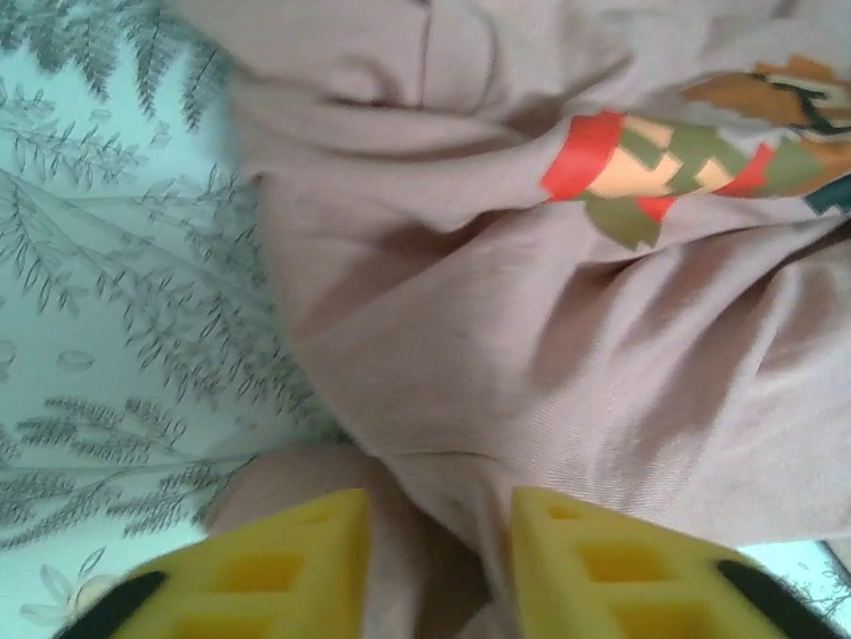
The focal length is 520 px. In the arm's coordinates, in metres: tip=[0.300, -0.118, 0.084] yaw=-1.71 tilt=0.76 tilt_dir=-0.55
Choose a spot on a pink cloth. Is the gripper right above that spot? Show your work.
Pink cloth: pixel (556, 229)
Going straight down, the gripper lands at: (375, 489)
Offset right in the picture ≈ 0.061 m
Offset up in the picture ≈ 0.081 m
Picture right, in the arm's axes = (cos(yaw), sin(yaw)) = (cos(-1.71), sin(-1.71)) = (-0.139, -0.990)
Picture up, in the arm's axes = (-sin(yaw), cos(yaw)) = (0.990, -0.139)
Move = offset right · picture right + offset up · picture up = 0.061 · (-0.139, -0.990) + 0.081 · (0.990, -0.139) = (0.072, -0.072) m
Goal = tip + move = (0.300, -0.118) + (0.072, -0.072) = (0.372, -0.190) m
Distance to move = √(0.072² + (-0.072)²) = 0.102 m
Lined up (within 0.02 m)? 0.102 ≥ 0.02, so no
